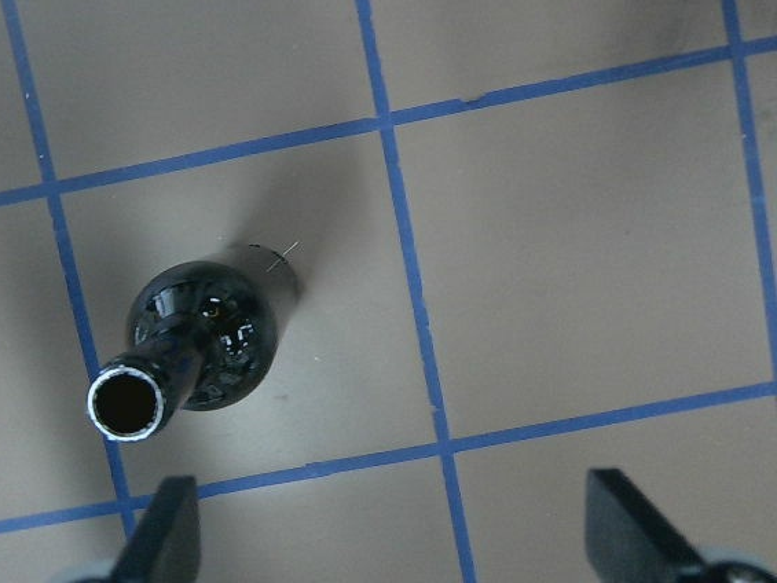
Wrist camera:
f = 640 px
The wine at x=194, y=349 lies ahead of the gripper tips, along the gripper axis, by 10.1 centimetres.
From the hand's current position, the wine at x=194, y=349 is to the left.
